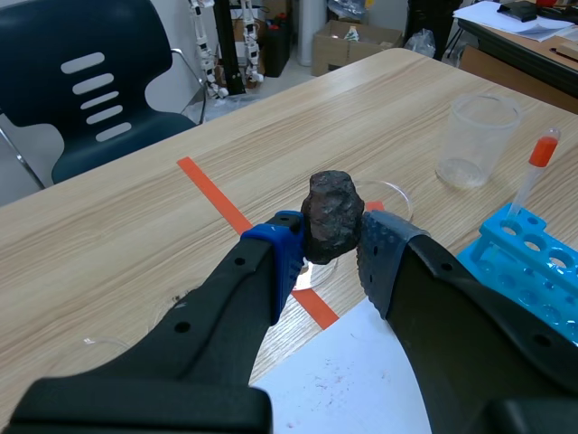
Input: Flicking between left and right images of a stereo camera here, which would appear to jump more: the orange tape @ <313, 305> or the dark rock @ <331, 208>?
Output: The dark rock.
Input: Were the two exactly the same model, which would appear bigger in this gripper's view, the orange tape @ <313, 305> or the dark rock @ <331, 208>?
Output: The dark rock.
